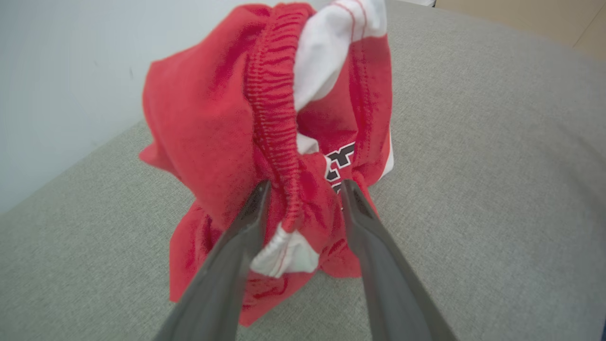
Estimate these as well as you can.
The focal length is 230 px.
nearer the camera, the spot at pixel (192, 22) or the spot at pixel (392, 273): spot at pixel (392, 273)
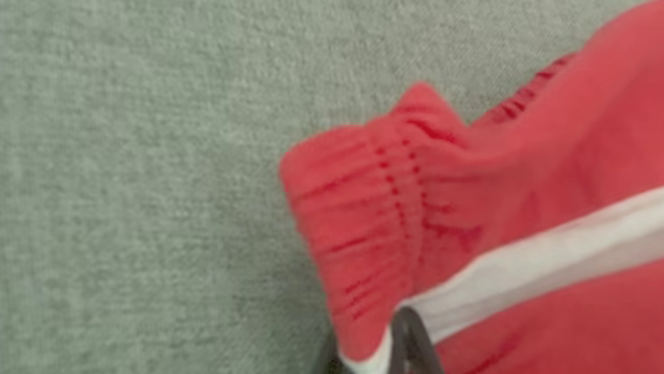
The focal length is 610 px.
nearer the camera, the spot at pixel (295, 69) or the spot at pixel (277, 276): spot at pixel (277, 276)
